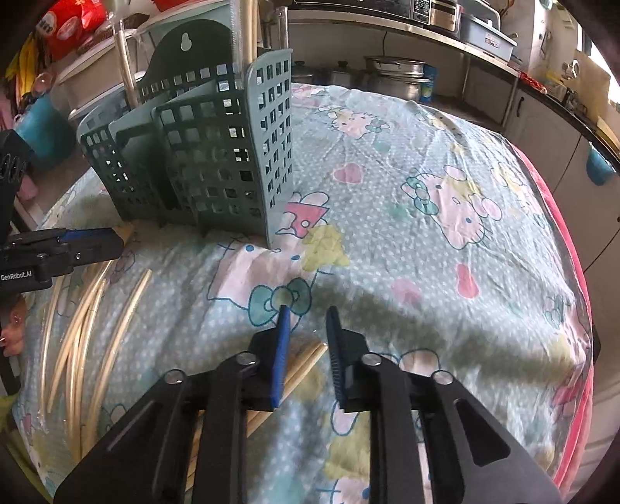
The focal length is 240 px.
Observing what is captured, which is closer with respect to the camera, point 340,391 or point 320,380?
point 340,391

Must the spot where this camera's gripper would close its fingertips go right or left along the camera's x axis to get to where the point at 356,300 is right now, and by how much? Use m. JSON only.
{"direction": "right", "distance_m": 0.027}

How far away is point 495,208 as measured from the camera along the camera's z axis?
192mm

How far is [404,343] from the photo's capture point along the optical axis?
120 mm

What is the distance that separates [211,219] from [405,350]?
15.8 cm

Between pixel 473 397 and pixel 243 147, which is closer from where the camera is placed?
pixel 473 397

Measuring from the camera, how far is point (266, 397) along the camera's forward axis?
2.49 inches

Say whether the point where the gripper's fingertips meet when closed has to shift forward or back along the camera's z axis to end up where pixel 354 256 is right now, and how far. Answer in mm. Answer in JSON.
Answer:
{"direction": "forward", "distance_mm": 29}

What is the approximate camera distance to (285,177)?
178mm

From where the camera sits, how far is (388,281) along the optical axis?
0.138 meters

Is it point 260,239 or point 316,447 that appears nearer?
point 316,447

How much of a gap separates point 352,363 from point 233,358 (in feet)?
0.137

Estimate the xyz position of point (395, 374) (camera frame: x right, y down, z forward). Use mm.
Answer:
(29, 39, 68)

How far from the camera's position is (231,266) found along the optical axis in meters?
0.151

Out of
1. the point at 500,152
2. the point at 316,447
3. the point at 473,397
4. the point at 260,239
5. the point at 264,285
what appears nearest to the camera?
the point at 473,397

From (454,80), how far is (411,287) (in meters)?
1.541

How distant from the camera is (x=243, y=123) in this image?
0.097 meters

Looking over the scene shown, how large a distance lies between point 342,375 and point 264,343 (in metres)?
0.033

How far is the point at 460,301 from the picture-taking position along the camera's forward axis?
12.7 centimetres

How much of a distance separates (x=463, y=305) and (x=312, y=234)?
114 millimetres

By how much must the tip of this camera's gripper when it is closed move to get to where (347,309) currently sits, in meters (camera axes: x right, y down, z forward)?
(0.021, -0.006, 0.003)

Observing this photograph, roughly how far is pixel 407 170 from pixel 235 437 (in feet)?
0.832

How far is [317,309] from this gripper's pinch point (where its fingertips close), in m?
0.009

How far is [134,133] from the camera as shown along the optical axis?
10.8cm

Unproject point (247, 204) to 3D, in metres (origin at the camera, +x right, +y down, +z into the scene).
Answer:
(-0.039, -0.032, 0.146)

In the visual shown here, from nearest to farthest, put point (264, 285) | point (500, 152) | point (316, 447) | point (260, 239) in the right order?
1. point (316, 447)
2. point (264, 285)
3. point (260, 239)
4. point (500, 152)

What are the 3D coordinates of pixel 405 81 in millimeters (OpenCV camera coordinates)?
(335, -599, 607)
